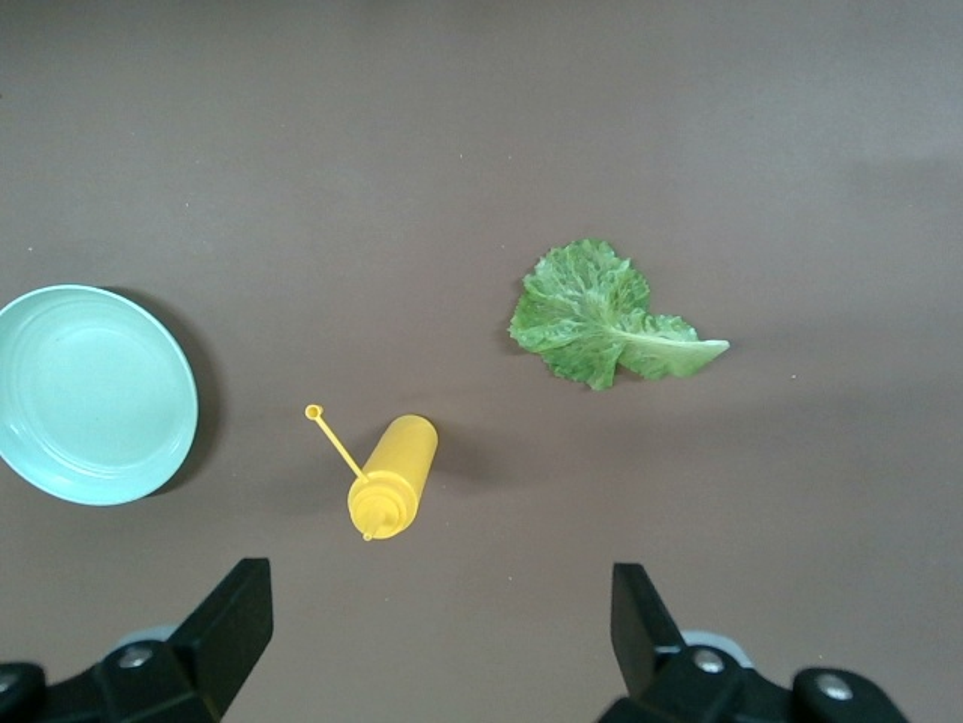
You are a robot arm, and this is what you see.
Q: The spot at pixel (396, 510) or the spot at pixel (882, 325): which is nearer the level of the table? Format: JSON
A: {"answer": "spot at pixel (882, 325)"}
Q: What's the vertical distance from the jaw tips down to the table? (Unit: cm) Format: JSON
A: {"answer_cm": 35.7}
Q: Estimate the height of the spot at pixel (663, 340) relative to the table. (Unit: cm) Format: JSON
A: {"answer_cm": 2.8}
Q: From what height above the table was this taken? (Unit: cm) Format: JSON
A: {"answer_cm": 50.5}
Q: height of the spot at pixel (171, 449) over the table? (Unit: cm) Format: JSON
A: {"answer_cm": 1.6}
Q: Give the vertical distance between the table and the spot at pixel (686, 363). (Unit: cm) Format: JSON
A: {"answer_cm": 3.2}
